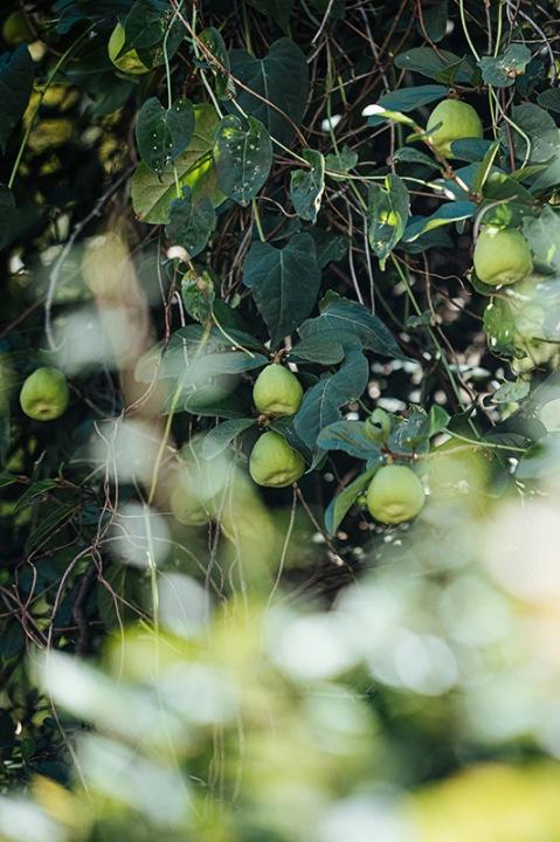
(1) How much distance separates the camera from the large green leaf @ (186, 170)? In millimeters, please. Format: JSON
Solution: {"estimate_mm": 1287}
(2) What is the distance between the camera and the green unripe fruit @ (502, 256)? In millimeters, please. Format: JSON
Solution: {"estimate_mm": 1093}
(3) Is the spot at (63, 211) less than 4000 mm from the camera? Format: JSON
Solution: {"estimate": true}
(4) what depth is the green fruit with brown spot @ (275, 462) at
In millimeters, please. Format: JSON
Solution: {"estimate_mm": 1181}
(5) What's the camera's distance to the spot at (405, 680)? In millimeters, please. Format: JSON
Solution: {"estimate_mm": 845}
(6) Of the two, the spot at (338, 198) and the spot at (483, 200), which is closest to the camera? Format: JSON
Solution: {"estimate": "spot at (483, 200)"}
